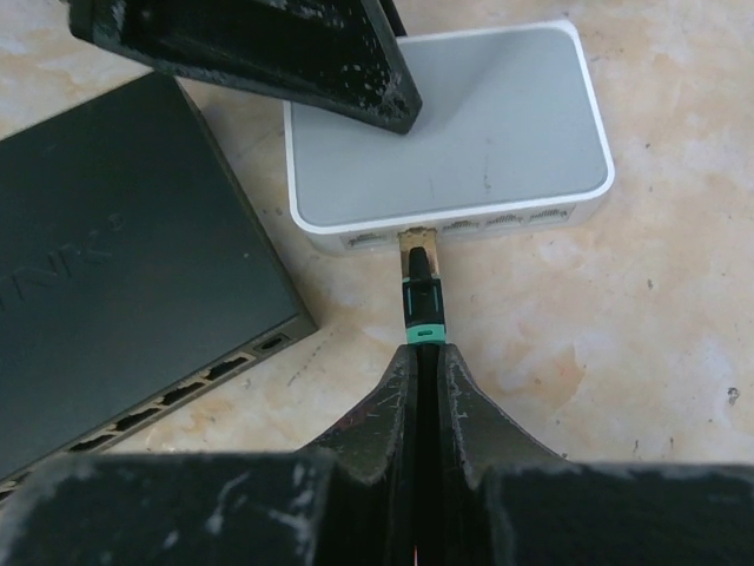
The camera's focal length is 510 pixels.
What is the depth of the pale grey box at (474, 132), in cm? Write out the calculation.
Physical span ≈ 10.2 cm
Endpoints: (287, 155), (599, 117)
Span in pixels = √((599 - 287)² + (155 - 117)²) = 314 px
Distance = focal length × physical span / span in pixels = 510 × 10.2 / 314 = 16.6 cm
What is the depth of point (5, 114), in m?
0.19
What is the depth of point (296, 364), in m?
0.17
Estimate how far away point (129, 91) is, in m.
0.17
